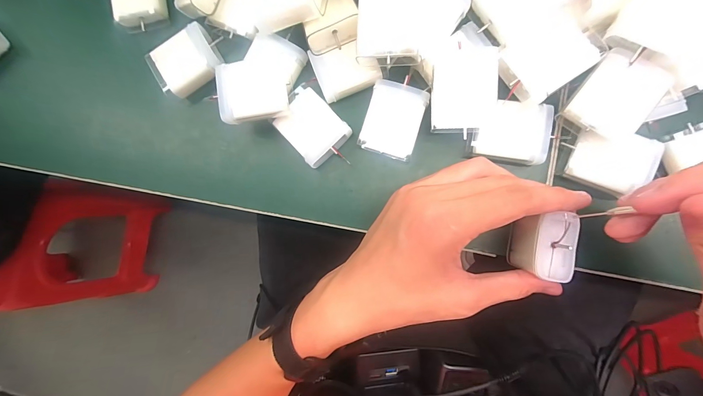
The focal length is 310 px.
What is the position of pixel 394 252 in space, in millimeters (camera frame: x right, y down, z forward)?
(26, 32, 184)

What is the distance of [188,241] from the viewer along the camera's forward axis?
1022 mm

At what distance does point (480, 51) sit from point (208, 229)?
1.019 metres

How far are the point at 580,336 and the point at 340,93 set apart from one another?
15.47 inches

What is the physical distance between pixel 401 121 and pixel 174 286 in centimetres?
107.0

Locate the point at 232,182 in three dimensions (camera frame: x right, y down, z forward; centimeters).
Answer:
(-9.8, -1.3, 25.9)

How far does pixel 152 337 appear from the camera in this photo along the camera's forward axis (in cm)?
106.9

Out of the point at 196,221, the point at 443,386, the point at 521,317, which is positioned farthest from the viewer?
the point at 196,221

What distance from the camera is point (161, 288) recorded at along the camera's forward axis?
1.021 m

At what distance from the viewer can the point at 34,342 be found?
1.032 metres

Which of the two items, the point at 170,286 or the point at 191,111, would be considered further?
the point at 170,286

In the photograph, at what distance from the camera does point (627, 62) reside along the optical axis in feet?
0.622

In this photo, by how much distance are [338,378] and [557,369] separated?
25.3cm

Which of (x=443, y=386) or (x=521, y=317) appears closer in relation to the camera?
(x=443, y=386)

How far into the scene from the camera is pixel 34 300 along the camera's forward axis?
2.490ft

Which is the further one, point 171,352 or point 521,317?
point 171,352

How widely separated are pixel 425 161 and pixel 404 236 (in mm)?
84

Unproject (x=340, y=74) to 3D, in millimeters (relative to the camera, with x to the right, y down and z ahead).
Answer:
(-8, -91, 232)

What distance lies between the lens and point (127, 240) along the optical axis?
92.2 centimetres

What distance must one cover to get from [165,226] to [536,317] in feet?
3.348

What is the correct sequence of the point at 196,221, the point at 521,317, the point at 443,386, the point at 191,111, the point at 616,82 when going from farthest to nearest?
the point at 196,221 → the point at 521,317 → the point at 443,386 → the point at 191,111 → the point at 616,82

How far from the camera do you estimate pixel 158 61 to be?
245mm

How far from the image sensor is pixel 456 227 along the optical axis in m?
0.165
